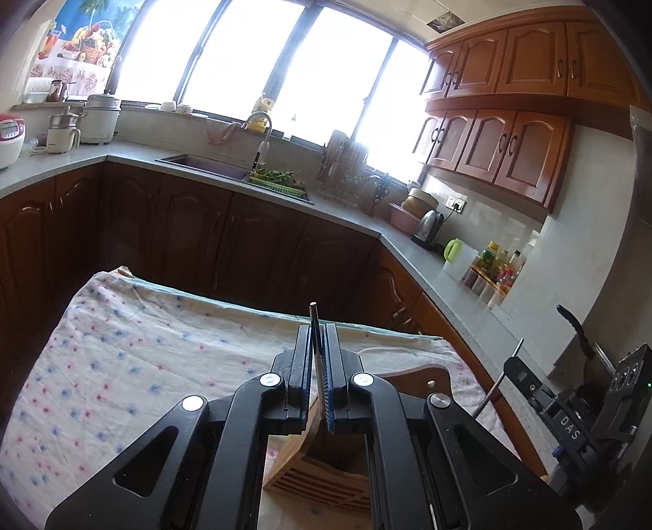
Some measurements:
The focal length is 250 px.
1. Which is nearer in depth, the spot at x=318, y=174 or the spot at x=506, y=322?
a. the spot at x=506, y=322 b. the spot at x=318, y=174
a. the spot at x=506, y=322
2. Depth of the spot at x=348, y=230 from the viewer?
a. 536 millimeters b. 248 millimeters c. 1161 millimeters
c. 1161 millimeters
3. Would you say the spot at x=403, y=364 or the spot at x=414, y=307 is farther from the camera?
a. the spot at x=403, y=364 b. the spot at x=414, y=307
b. the spot at x=414, y=307
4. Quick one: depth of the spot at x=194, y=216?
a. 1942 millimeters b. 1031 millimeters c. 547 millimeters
b. 1031 millimeters
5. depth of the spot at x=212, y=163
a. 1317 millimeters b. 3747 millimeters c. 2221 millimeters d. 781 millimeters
a. 1317 millimeters
